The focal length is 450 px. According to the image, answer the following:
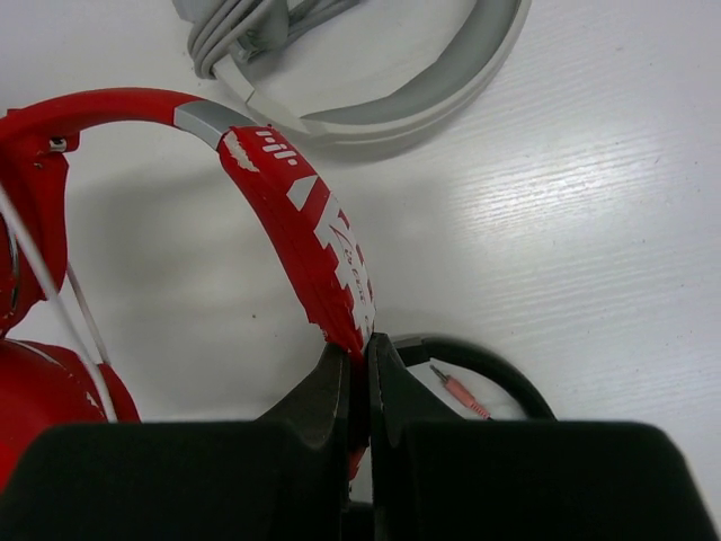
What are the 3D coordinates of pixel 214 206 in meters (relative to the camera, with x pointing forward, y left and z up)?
(0.300, 0.104, 0.047)

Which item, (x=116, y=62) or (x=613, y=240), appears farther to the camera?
(x=116, y=62)

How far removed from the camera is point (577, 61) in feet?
0.838

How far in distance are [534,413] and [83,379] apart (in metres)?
0.226

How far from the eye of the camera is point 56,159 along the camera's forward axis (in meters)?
0.139

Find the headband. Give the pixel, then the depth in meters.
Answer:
(305,215), 0.112 meters

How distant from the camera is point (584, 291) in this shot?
0.271 meters

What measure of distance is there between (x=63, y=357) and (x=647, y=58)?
0.326m

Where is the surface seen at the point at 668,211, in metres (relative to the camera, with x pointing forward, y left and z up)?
(0.258, -0.176, 0.038)

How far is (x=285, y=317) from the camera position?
0.303 meters

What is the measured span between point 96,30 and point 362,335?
0.311 m

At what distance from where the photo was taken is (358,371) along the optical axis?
104 millimetres

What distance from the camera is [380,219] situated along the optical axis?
0.285m

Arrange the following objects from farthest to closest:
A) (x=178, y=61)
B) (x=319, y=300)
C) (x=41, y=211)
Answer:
(x=178, y=61) → (x=41, y=211) → (x=319, y=300)

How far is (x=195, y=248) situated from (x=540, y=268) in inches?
9.00

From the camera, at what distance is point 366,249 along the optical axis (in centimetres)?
28.8

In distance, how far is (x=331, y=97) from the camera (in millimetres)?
280

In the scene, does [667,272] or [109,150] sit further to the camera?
[109,150]
